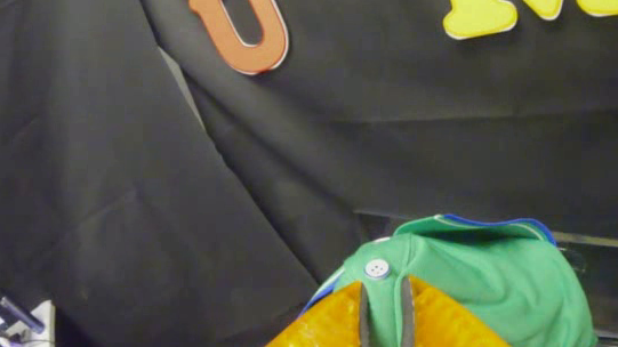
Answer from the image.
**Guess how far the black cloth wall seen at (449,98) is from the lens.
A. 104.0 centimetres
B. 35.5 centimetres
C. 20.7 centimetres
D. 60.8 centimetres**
D.

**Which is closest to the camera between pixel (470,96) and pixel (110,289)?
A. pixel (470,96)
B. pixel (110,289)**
A.

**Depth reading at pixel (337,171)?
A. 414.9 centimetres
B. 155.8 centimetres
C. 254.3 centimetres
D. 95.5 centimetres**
D.

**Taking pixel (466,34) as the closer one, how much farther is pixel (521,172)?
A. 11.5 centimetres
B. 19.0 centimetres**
A.

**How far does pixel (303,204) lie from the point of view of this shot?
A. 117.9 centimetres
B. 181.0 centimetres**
A.

